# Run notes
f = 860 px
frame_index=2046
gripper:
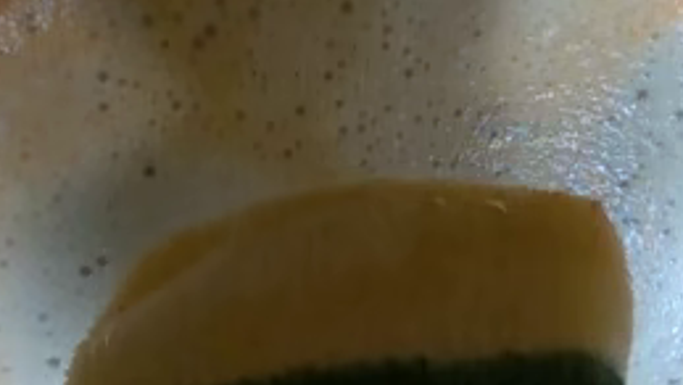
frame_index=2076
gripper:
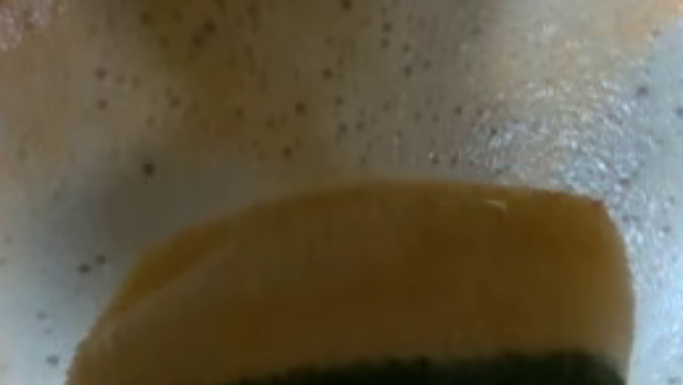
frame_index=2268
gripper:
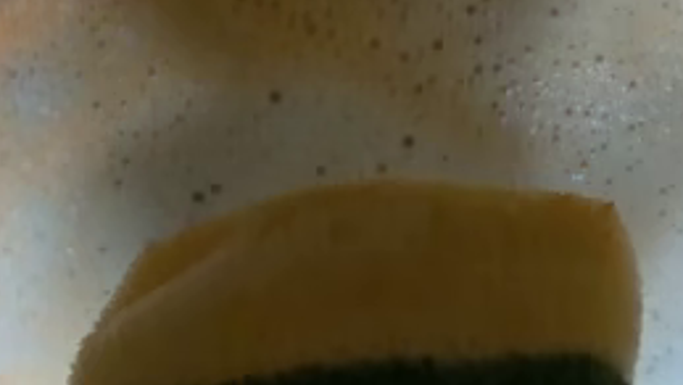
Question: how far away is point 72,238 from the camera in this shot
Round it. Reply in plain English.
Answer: 13 centimetres, roughly.

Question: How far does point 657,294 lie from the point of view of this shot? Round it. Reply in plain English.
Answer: It's about 13 centimetres away.

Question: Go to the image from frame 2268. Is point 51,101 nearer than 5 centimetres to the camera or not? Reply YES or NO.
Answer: NO

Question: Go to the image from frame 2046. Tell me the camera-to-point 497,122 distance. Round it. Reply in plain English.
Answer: It's roughly 12 centimetres from the lens.

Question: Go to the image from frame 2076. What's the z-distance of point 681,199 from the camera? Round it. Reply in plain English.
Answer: Roughly 13 centimetres.

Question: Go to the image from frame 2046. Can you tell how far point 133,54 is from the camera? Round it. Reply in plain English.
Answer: Depth: 11 centimetres.

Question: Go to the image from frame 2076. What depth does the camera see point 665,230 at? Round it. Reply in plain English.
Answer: It's about 13 centimetres away.

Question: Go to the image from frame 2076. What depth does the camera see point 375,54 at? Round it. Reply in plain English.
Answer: It's 11 centimetres away.

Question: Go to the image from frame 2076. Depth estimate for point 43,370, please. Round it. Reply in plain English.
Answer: It's about 13 centimetres away.

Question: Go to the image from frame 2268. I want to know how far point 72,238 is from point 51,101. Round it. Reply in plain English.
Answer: My estimate is 2 centimetres.

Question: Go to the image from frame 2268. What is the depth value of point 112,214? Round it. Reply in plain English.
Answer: 12 centimetres from the camera.

